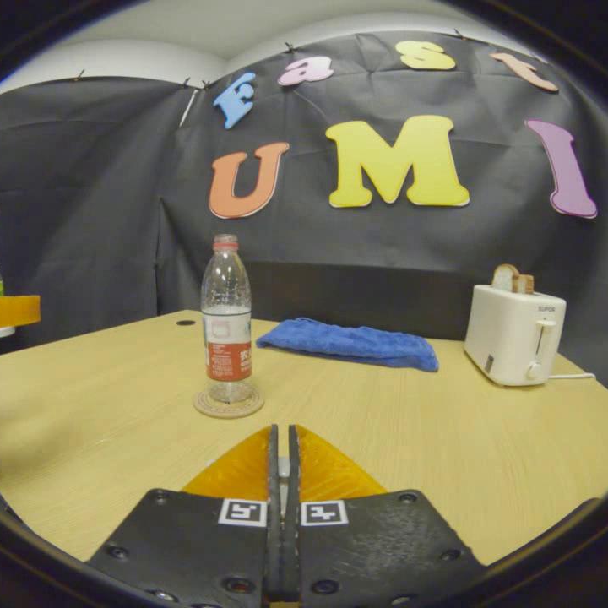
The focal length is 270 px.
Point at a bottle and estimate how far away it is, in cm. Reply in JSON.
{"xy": [227, 290], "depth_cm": 27.4}
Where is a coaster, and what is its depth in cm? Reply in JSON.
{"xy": [219, 410], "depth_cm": 29.7}
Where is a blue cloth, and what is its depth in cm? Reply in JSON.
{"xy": [362, 344], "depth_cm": 51.1}
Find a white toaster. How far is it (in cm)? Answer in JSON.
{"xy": [516, 319], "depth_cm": 29.9}
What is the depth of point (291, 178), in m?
0.714
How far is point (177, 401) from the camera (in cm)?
31.7
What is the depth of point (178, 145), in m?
0.931
